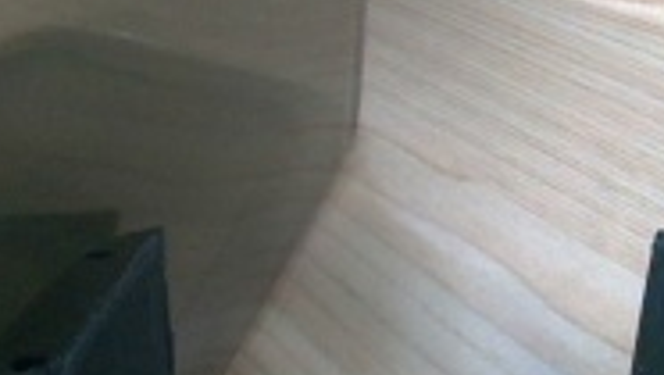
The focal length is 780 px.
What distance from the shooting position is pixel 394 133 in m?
0.204

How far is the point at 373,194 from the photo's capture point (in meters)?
0.190

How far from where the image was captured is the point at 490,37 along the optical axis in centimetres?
22.7

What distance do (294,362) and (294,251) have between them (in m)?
0.029

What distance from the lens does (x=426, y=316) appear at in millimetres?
166

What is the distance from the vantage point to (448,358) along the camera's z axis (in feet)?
0.519

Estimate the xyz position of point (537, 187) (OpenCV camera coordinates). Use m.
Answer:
(0.049, 0.000, 0.188)

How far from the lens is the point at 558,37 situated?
226 millimetres

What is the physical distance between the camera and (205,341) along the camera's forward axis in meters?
0.157

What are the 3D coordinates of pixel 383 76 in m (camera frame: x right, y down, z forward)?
(0.014, -0.030, 0.219)

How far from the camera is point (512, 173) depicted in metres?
0.192

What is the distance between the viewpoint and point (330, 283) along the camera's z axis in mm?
173

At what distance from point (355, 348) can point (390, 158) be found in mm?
56

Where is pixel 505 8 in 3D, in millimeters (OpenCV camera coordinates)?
(52, -53, 236)
